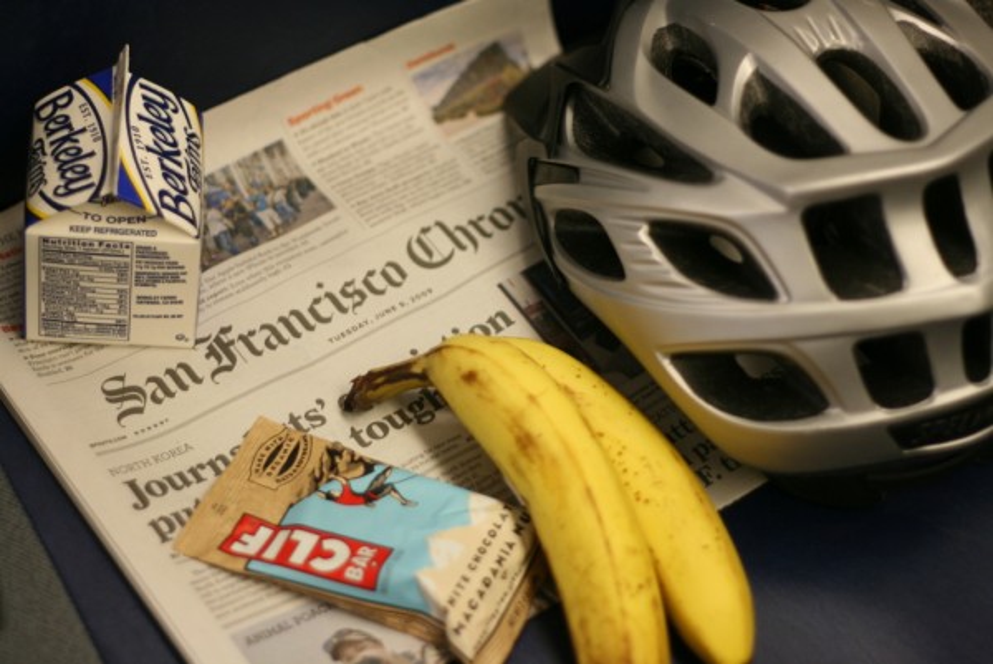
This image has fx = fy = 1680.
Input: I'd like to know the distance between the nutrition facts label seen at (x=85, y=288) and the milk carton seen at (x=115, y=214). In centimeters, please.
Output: 3.3
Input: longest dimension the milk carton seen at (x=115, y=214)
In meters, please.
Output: 0.105
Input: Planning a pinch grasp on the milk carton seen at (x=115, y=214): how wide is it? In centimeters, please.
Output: 6.1
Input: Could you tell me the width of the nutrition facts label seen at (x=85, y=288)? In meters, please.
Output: 0.035
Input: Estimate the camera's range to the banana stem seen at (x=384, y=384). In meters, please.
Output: 0.598
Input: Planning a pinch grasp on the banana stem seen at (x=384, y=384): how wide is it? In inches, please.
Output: 0.5
